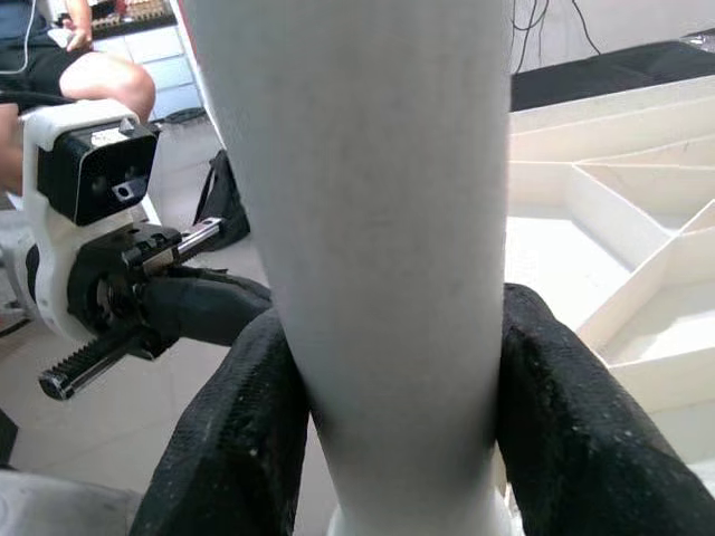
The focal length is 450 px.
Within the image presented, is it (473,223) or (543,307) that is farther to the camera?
(543,307)

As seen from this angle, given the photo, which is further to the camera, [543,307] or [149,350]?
[149,350]

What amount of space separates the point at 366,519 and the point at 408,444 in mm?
28

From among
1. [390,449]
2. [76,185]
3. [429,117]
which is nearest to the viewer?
[429,117]

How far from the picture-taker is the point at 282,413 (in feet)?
0.224

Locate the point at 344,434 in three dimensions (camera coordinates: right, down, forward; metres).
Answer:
(-0.002, 0.028, 0.073)

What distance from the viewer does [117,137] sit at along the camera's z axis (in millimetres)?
209

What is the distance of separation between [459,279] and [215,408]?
0.038m

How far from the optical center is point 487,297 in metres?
0.062

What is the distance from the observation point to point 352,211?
0.175 ft

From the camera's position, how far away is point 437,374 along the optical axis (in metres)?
0.064

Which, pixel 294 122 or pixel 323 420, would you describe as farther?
pixel 323 420

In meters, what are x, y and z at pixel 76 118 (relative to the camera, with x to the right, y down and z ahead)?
(-0.127, -0.066, 0.202)

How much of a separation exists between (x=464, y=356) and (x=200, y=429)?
0.123 ft

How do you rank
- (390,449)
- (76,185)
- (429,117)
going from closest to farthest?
(429,117) < (390,449) < (76,185)

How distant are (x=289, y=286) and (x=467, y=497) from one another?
55 mm

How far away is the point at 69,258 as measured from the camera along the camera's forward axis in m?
0.226

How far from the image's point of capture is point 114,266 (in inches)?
8.71

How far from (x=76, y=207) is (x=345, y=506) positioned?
18.6 cm

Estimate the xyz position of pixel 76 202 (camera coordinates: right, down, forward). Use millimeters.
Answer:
(-129, -28, 204)

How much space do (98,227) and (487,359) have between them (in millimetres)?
224

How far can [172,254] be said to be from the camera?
0.788 ft

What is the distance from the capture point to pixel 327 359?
0.064 meters
